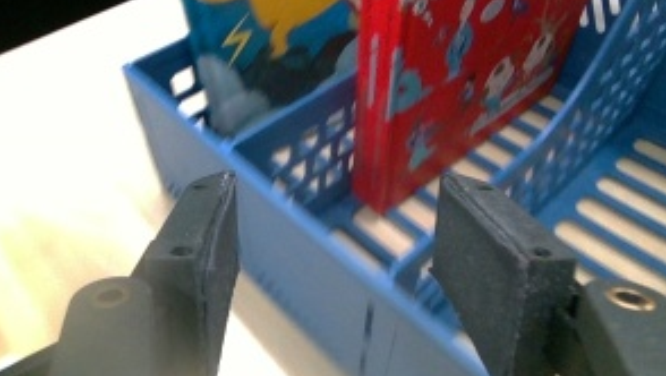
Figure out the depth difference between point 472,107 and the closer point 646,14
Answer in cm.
7.6 cm
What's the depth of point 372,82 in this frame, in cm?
22.1 cm
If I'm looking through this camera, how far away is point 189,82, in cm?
27.2 cm
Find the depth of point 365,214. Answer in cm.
28.1 cm
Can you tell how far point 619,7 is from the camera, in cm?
30.5 cm
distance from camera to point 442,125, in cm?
26.7 cm
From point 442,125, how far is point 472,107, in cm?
2.5 cm
